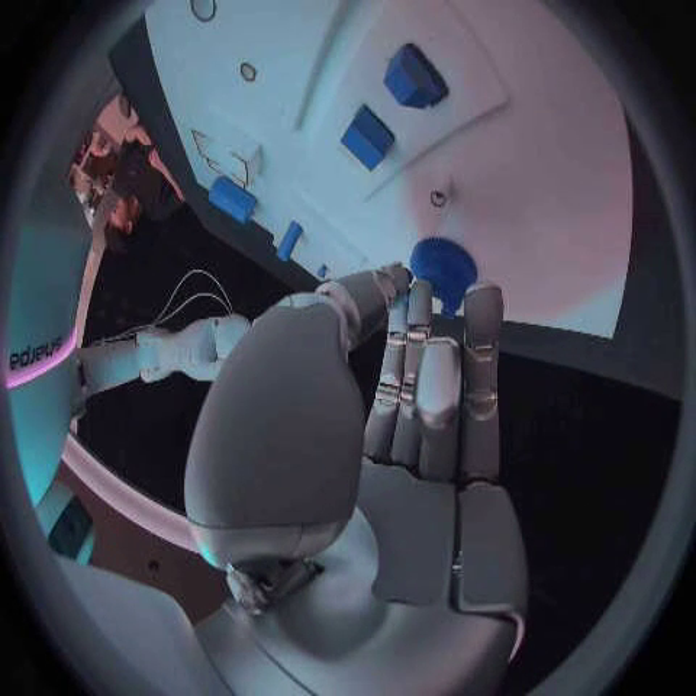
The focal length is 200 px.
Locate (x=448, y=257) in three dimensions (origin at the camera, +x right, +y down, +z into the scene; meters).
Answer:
(0.070, -0.052, 0.126)

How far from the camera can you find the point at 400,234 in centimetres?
15.0

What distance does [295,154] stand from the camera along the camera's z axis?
0.121m

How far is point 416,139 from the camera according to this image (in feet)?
0.240

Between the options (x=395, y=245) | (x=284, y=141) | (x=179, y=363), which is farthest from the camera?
(x=179, y=363)

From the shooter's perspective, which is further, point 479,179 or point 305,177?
point 305,177

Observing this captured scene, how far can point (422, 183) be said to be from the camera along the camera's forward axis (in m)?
0.099

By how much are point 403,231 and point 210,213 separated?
487 millimetres

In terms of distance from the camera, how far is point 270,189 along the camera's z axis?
17.7 cm

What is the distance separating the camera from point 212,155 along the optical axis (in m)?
0.129

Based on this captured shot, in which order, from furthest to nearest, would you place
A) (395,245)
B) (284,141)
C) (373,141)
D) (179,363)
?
(179,363), (395,245), (284,141), (373,141)

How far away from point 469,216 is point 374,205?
0.226ft

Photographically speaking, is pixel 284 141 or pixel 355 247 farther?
pixel 355 247

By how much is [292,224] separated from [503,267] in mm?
205

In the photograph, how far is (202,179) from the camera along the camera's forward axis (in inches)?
8.06

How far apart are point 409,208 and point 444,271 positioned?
44mm

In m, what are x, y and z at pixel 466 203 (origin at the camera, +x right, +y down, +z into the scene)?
(0.069, -0.069, 0.094)

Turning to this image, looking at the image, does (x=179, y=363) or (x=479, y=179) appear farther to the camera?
(x=179, y=363)

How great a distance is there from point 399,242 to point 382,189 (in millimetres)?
49

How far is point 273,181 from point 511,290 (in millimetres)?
232

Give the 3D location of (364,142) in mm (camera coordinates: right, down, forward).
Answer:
(7, -76, 73)

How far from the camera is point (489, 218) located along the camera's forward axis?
0.092 metres

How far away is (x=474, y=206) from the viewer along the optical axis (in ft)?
0.304
